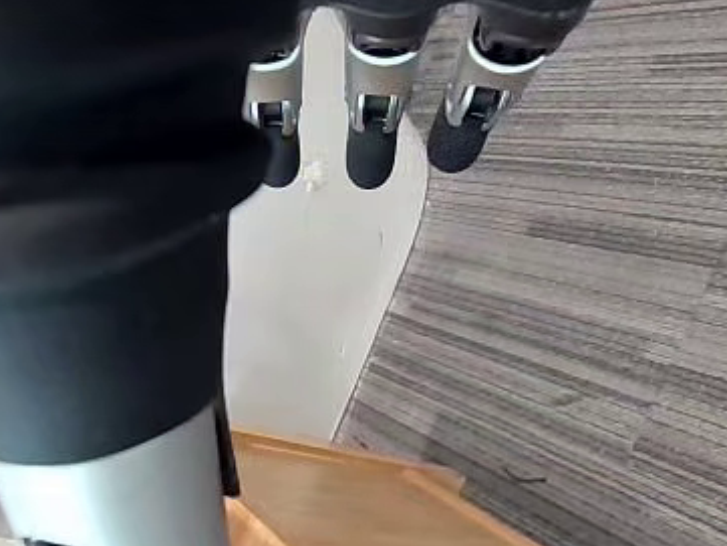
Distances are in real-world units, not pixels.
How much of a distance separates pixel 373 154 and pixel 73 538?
14.4 centimetres

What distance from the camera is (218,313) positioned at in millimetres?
63

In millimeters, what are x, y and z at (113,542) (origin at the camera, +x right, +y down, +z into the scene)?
(-27, 29, 60)

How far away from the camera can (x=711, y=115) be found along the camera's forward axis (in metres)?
0.681

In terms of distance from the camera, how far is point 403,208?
85.6 centimetres

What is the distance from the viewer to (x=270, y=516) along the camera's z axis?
1.048 feet

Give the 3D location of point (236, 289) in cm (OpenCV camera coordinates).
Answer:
(-14.1, 1.7, 66.3)

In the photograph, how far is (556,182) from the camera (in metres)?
0.771

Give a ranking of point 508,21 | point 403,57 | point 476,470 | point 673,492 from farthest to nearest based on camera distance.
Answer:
1. point 476,470
2. point 673,492
3. point 403,57
4. point 508,21

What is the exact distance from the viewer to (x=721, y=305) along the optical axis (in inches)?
24.04

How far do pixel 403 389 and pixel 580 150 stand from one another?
14.14 inches

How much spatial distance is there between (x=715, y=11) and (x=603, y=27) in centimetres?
12.2

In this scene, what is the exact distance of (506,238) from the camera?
789 mm

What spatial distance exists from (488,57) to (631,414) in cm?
56.5

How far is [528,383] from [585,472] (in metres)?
0.113

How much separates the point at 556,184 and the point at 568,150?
0.141ft

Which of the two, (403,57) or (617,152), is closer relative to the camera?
(403,57)

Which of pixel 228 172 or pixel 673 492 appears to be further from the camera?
pixel 673 492

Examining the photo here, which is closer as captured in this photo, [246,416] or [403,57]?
[403,57]

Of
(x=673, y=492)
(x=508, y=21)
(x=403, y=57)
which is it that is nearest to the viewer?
(x=508, y=21)

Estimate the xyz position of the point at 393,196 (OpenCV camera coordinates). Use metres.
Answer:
(0.039, -0.102, 0.836)

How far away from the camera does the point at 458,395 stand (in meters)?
0.756

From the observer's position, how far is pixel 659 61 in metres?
0.739
